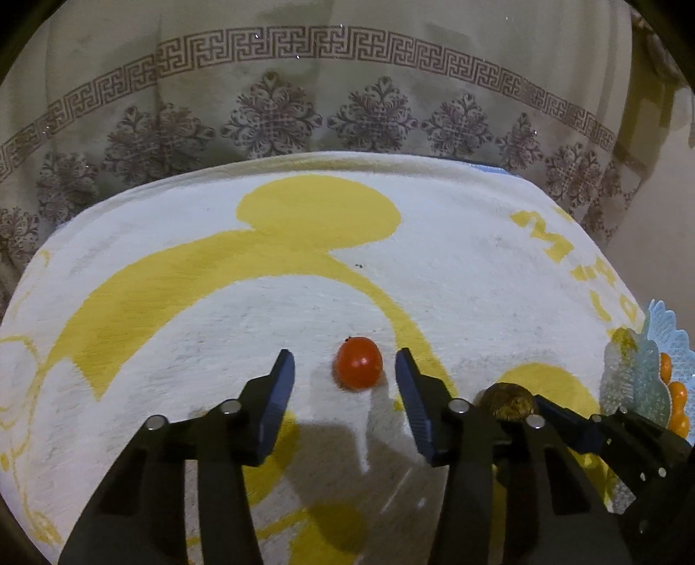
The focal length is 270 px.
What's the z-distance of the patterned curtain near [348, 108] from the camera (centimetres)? 31.1 cm
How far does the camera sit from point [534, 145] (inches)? 15.5 in
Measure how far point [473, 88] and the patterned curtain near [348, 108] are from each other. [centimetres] 21.8 cm
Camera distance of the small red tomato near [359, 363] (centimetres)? 12.8 cm
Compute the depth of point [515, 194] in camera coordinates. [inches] 11.3 in
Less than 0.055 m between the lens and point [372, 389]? no
